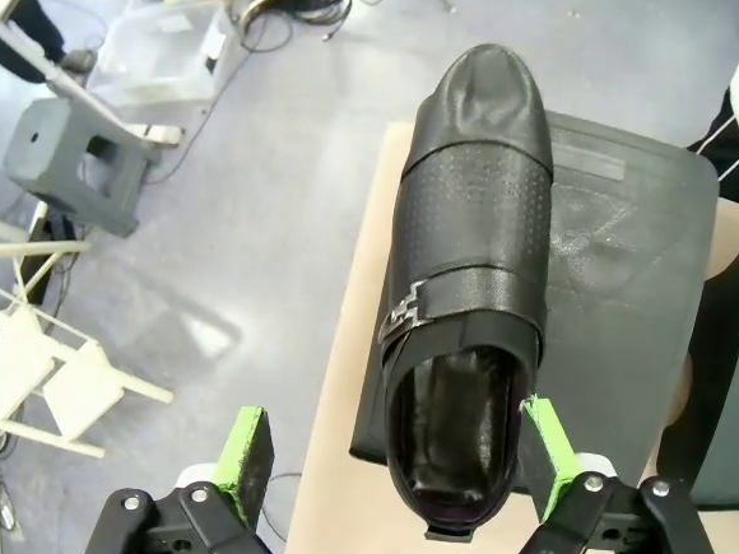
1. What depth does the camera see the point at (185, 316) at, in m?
1.375m
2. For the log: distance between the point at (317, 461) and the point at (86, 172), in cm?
166.3cm
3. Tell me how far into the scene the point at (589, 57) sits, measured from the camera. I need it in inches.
52.4in
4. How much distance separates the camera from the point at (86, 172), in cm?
152.1cm
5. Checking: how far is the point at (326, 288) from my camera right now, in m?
1.319m
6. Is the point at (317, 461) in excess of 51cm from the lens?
no
